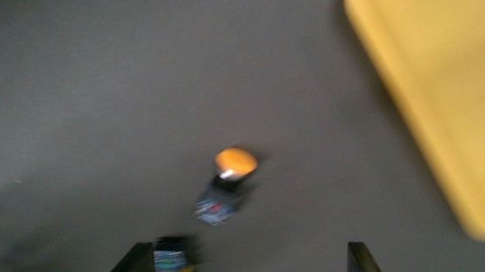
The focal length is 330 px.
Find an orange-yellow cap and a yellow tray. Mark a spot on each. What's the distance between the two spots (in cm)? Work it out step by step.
Orange-yellow cap: pixel (236, 162), depth: about 34.9 cm
Yellow tray: pixel (439, 13), depth: about 32.0 cm
Offset across the image: about 24.9 cm
Depth offset = 34.9 - 32.0 = 2.9 cm
Distance = sqrt(offset across the image^2 + depth offset^2) = sqrt(24.9^2 + 2.9^2) = 25.1 cm
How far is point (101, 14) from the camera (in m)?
0.325
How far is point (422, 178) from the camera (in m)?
0.373
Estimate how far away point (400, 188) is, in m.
0.377
